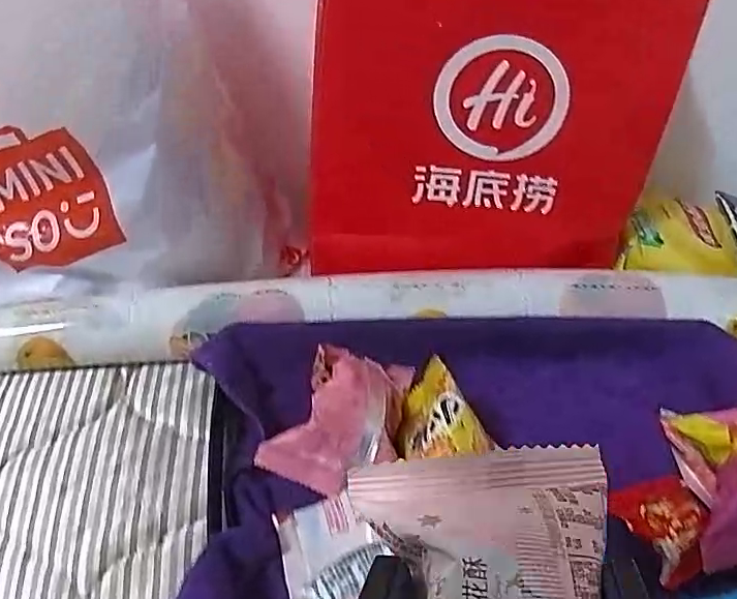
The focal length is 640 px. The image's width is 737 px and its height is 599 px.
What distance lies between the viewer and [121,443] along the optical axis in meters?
0.342

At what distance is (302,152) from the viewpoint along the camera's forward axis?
0.501 metres

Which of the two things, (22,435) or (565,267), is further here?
(565,267)

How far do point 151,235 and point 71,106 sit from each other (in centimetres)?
9.6

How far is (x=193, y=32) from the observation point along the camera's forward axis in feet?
1.191

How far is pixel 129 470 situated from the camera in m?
0.326

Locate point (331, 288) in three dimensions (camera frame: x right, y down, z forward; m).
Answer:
(-0.023, -0.007, 0.385)

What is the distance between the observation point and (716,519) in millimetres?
257

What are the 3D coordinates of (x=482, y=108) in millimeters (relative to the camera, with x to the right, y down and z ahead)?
(65, -120, 378)

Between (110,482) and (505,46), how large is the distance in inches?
13.00

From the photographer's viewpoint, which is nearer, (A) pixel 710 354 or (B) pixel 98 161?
(B) pixel 98 161

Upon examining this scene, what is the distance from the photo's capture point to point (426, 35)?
35.0 centimetres

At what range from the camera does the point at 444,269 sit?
0.446 m

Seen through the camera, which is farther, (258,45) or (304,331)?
(258,45)

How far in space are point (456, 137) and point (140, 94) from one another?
0.193m

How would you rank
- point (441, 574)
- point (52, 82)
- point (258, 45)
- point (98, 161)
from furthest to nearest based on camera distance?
1. point (258, 45)
2. point (98, 161)
3. point (52, 82)
4. point (441, 574)

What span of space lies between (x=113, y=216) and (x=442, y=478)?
29.8cm

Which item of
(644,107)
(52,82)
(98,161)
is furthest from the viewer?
(644,107)

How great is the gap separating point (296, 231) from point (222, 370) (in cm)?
18.4

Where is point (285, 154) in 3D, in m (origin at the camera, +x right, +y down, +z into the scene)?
(-0.068, -0.116, 0.499)

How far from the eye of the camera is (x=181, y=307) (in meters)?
0.371

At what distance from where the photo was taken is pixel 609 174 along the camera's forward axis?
0.404 m

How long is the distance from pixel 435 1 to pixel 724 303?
29.8 cm
